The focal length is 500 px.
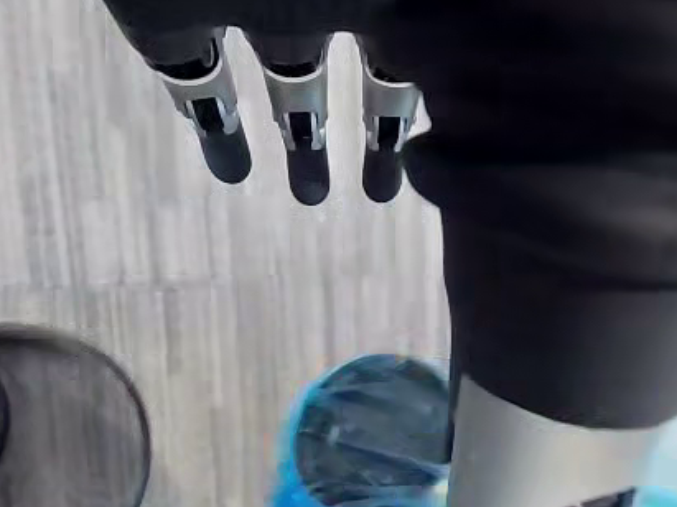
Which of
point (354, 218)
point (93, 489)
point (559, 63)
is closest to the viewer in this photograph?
point (559, 63)

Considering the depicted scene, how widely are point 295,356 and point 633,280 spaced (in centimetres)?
75.4

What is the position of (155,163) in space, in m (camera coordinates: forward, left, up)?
(0.638, 0.215, 0.107)

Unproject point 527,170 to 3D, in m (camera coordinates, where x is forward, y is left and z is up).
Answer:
(0.058, -0.023, 0.010)

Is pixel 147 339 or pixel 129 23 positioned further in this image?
pixel 147 339

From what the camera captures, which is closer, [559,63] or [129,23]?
[559,63]

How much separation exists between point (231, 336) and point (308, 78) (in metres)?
0.605

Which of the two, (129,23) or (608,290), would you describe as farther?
(129,23)

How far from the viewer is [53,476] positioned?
547 mm

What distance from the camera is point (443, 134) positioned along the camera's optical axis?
0.066 m

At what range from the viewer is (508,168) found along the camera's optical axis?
0.059m

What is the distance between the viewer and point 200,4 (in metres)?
0.081

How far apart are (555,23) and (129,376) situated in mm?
641

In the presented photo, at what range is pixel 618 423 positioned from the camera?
68 millimetres

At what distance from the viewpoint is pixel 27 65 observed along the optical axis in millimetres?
549

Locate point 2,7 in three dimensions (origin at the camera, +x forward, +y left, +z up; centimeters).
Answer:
(53.4, 31.8, 23.6)

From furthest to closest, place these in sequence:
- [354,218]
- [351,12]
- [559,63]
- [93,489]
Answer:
[354,218]
[93,489]
[351,12]
[559,63]

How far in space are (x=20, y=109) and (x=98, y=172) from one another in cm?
8.7

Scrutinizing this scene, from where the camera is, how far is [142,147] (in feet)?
2.056

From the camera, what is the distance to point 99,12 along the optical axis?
596 millimetres

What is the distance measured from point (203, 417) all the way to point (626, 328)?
0.680 m

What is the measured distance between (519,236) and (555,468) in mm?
40

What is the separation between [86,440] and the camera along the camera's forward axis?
56.4 cm
